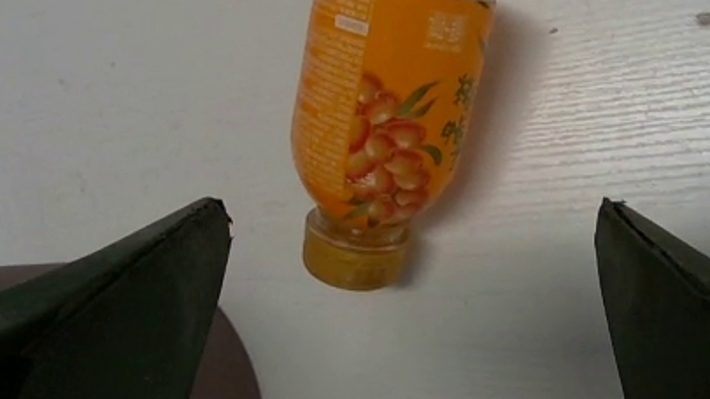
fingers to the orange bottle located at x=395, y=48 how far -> 82mm
